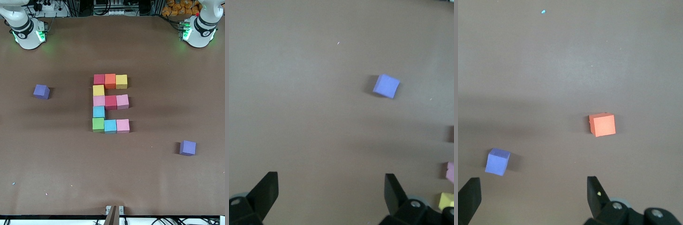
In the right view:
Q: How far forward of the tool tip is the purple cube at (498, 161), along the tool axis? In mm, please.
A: About 392 mm.
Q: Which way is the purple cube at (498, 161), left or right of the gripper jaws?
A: Left.
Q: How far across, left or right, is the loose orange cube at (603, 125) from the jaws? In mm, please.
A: 185 mm to the right.
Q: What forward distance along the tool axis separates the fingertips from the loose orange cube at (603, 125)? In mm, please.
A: About 378 mm.
